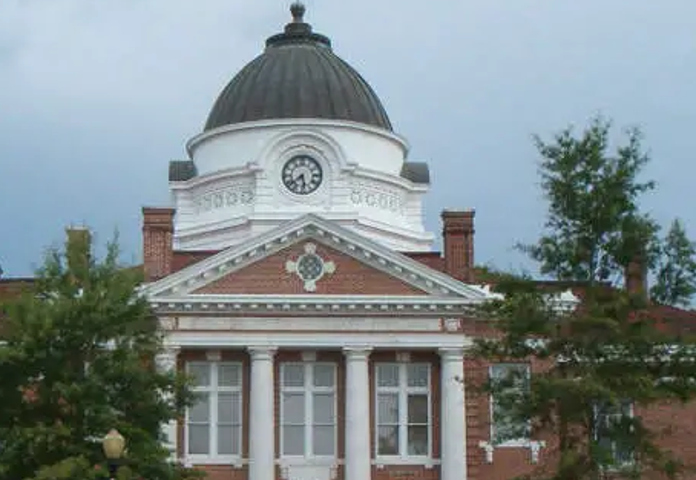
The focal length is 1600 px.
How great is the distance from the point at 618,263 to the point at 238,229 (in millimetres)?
24463

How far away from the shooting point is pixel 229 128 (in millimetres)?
59738

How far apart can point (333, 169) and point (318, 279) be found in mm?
10063

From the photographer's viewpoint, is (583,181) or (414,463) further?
(414,463)

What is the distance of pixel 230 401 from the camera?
4968cm

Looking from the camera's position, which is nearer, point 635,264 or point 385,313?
point 635,264

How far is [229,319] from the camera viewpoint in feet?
160

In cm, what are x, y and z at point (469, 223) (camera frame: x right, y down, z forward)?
(385, -53, 5076)

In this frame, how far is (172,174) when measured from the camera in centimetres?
6210

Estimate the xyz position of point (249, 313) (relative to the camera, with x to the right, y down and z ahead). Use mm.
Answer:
(-3020, 2245, 48790)

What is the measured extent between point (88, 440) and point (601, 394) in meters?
10.9

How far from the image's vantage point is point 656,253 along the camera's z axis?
1377 inches

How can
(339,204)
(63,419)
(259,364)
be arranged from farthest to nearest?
(339,204), (259,364), (63,419)

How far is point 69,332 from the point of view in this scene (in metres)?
34.5

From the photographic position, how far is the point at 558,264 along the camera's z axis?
35.2 meters

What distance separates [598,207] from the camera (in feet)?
114

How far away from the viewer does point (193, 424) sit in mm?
49617

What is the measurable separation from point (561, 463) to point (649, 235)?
5346 mm

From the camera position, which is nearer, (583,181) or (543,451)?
(583,181)

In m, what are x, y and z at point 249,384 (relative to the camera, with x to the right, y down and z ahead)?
(-3.06, 4.46, 49.35)

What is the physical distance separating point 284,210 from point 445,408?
39.0 feet

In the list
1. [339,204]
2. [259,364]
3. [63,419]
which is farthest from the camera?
[339,204]

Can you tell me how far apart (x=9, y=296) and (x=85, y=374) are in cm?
378
